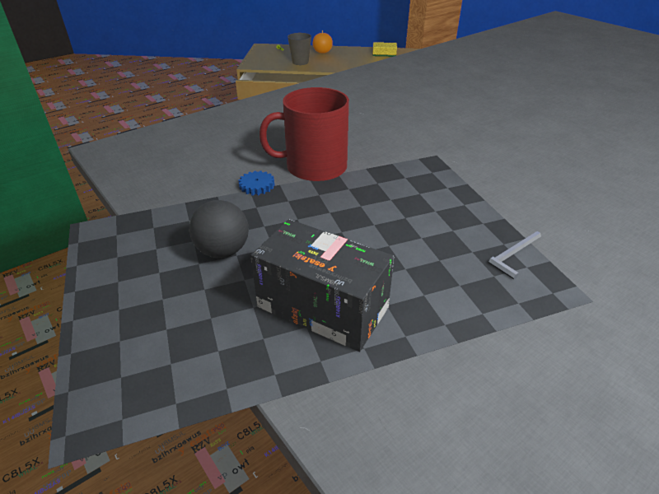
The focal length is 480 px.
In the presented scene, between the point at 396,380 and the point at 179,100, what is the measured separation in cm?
247.1

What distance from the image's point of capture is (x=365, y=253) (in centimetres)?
46.1

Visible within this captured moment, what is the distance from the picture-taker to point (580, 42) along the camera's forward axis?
1189 mm

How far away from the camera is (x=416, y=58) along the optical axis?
1.10m

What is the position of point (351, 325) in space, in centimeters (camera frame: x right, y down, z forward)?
(2.0, 7.2, 44.4)

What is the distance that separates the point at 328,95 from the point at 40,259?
4.342 feet

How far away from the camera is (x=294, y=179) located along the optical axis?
0.70m

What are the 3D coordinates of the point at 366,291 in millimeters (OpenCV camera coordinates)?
(32, 39, 422)

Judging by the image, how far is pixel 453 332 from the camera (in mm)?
481

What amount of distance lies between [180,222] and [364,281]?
29.8cm

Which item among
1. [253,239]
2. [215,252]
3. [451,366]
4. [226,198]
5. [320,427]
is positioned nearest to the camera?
[320,427]

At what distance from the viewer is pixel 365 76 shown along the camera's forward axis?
101.1 cm

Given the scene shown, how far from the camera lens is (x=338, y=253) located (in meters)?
0.46

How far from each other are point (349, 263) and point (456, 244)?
193 mm

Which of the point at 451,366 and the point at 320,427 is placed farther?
the point at 451,366

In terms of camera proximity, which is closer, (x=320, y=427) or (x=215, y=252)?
(x=320, y=427)

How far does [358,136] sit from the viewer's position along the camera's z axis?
2.641 feet

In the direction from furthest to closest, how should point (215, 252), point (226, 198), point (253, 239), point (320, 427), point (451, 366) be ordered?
point (226, 198), point (253, 239), point (215, 252), point (451, 366), point (320, 427)

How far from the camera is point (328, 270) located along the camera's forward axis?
44.2 cm

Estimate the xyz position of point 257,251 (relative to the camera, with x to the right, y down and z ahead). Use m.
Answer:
(-0.069, 0.004, 0.463)

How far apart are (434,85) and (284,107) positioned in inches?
17.50

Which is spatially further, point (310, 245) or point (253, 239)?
point (253, 239)

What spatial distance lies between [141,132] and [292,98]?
0.29 m
